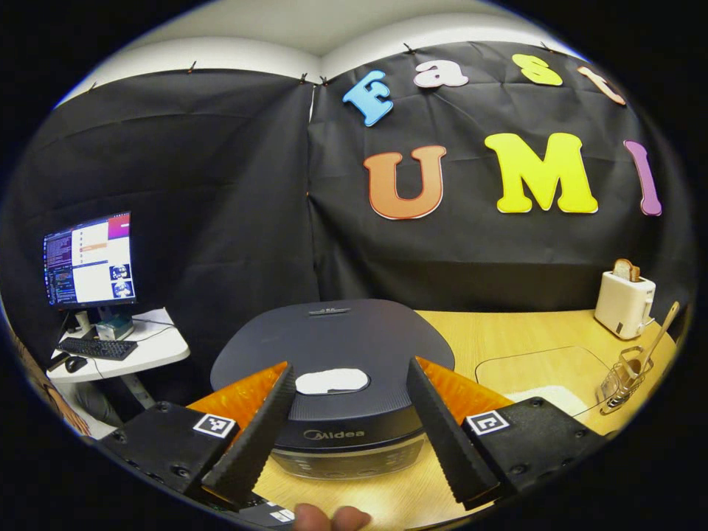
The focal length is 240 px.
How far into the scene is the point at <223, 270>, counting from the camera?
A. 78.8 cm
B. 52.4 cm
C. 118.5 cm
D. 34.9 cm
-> A
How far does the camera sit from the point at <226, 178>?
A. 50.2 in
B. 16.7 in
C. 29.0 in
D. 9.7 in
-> C
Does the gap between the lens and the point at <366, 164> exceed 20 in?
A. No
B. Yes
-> B
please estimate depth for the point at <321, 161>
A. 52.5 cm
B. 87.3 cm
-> B
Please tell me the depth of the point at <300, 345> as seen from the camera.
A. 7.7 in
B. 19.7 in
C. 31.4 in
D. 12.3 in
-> A
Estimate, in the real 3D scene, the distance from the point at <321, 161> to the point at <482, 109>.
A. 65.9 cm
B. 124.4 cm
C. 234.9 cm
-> A
